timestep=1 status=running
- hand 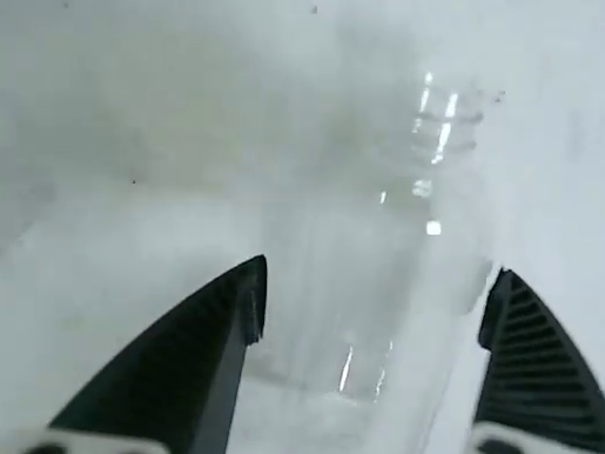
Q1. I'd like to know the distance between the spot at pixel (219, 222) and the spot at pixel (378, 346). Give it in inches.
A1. Roughly 2.7 inches in a straight line.

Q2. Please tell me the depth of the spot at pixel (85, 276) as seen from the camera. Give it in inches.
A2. That's 6.8 inches.

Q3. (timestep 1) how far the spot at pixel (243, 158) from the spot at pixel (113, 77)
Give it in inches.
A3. The distance is about 1.7 inches.

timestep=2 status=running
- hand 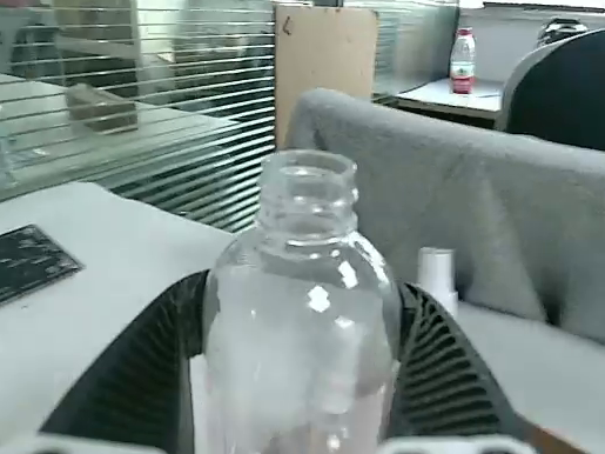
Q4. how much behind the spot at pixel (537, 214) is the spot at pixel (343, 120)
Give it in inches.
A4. The gap is 3.2 inches.

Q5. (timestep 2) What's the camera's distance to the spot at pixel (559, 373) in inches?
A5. About 18.4 inches from the camera.

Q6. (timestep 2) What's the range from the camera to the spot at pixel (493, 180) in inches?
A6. I'd say 18.4 inches.

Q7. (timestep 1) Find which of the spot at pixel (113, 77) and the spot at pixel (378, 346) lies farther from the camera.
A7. The spot at pixel (378, 346) is more distant.

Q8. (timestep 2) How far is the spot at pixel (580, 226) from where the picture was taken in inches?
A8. I'd estimate 17.2 inches.

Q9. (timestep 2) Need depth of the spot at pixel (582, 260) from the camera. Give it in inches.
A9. About 17.7 inches.

